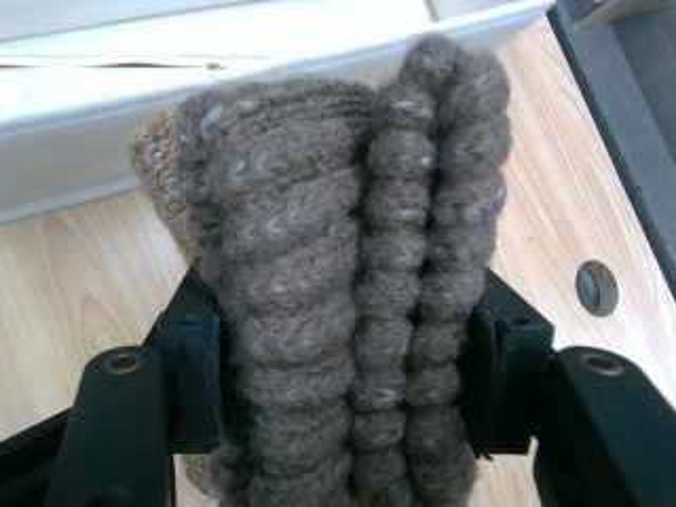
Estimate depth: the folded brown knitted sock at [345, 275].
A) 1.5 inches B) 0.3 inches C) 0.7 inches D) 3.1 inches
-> D)
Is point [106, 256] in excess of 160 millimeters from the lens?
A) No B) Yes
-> B)
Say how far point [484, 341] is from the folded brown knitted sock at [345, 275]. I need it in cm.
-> 2.5 centimeters.
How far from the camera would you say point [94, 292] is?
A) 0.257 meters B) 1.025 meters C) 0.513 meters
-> A)
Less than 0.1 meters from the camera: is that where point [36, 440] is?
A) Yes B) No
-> A)
